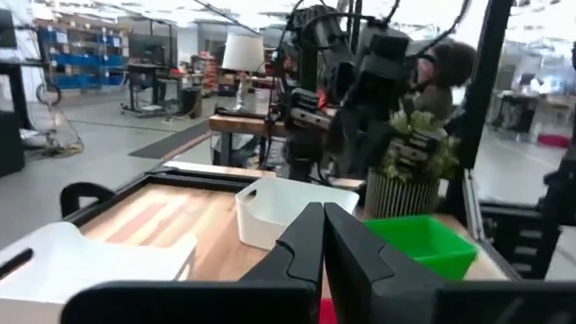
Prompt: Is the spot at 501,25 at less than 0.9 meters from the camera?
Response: Yes.

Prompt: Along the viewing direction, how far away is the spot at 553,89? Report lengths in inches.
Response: About 170.2 inches.

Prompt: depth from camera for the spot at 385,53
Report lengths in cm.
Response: About 36.1 centimeters.

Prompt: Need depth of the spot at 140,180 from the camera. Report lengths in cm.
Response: About 76.7 centimeters.

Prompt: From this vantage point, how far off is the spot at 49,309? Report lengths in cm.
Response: About 29.1 centimeters.

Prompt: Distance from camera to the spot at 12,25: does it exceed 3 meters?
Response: Yes.

